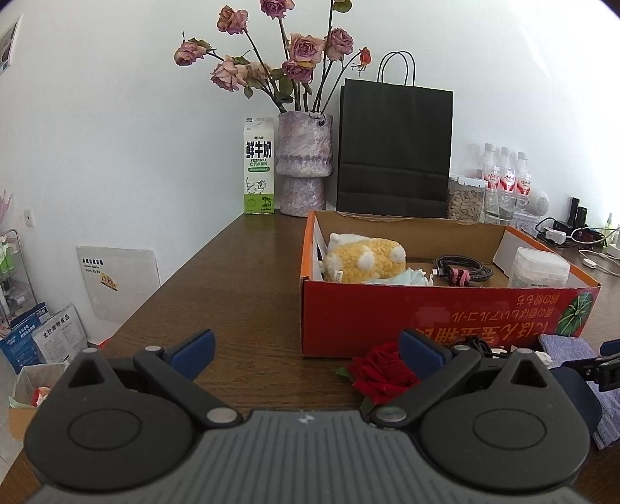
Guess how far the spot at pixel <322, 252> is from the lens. approx. 35.0 centimeters
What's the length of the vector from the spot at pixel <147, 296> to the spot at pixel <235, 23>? approx. 88.2 centimeters
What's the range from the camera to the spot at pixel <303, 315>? approx. 21.0 centimeters
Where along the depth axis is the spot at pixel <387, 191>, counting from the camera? approx. 61.4 centimeters
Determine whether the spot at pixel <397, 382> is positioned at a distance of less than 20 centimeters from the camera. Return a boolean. true
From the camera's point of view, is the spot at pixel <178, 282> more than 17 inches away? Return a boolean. false
